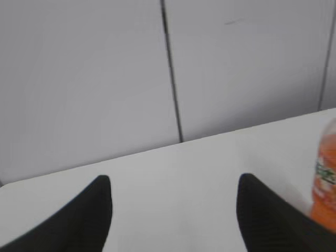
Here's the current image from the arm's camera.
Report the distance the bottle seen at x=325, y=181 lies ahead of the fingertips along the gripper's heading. 0.098 m
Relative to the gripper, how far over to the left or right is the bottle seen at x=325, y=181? Right by 0.137 m
